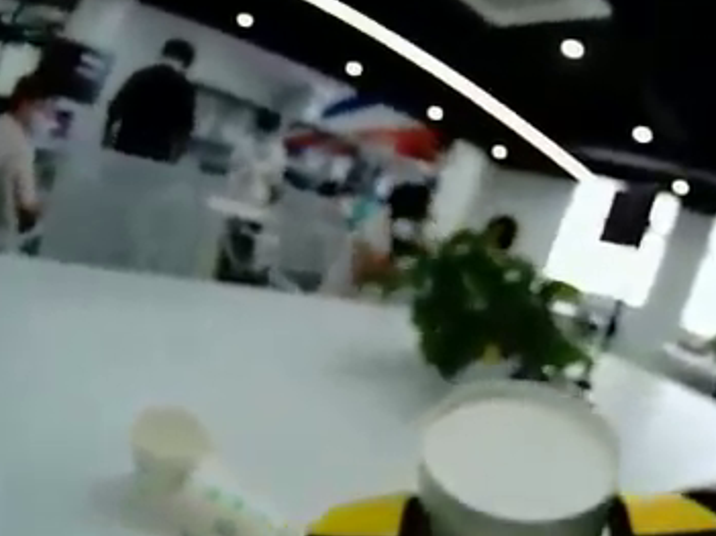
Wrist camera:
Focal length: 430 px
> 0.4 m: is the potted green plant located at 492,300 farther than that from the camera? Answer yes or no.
yes
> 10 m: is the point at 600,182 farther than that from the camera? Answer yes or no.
no
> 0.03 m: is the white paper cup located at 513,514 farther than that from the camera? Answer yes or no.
yes
